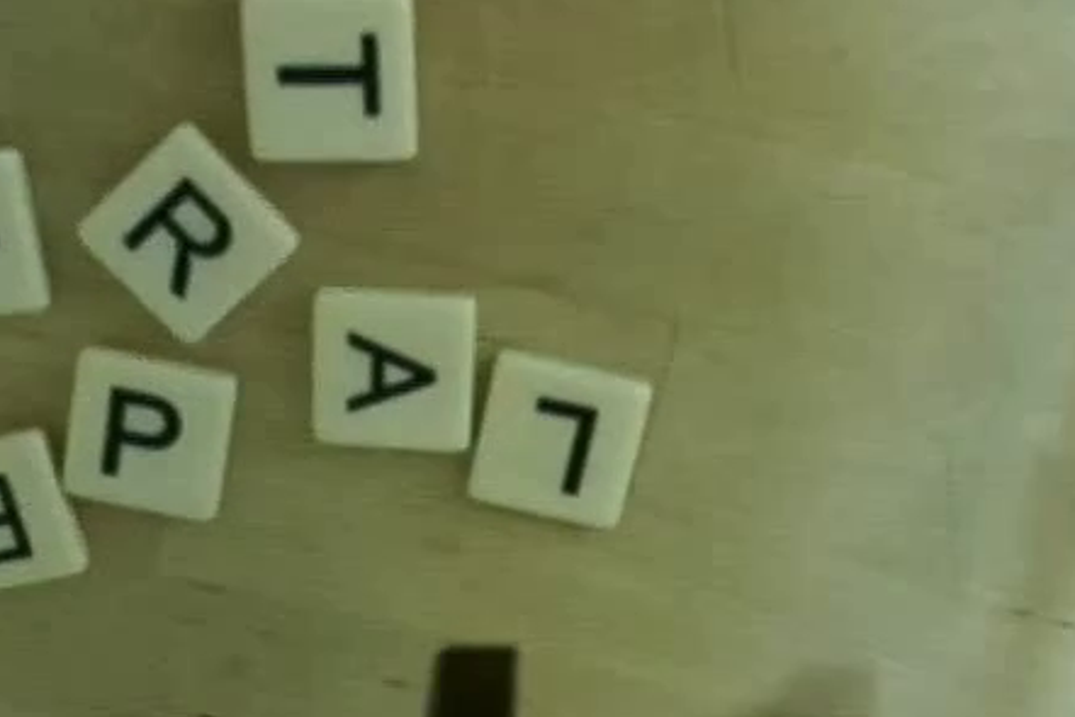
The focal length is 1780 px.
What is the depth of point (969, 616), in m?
0.224
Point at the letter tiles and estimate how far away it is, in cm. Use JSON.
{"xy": [152, 433], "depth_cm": 21.4}
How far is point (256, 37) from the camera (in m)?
0.196
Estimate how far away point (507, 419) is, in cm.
21.5
